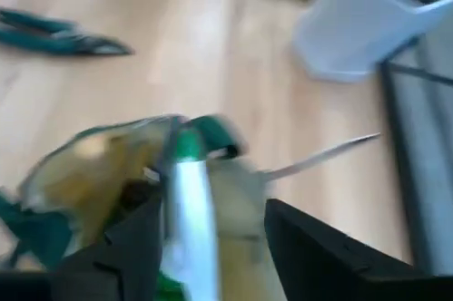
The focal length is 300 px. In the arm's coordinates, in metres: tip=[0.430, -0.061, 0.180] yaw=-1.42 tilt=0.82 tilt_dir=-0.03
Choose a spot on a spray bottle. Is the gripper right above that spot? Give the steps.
Spray bottle: pixel (191, 226)
Where the gripper would land: (201, 228)
Gap right in the picture: about -0.005 m
Gap up in the picture: about 0.001 m
Picture right, in the arm's axes = (cos(yaw), sin(yaw)) = (cos(-1.42), sin(-1.42)) = (0.150, -0.989)
Picture up, in the arm's axes = (-sin(yaw), cos(yaw)) = (0.989, 0.150)
Move = gap right * picture right + gap up * picture up = -0.005 * (0.150, -0.989) + 0.001 * (0.989, 0.150) = (0.000, 0.005) m
Target = tip + move = (0.430, -0.061) + (0.000, 0.005) = (0.430, -0.056) m
Distance to move = sqrt(0.000^2 + 0.005^2) = 0.005 m
Lined up (within 0.02 m)? 0.005 < 0.02, so yes
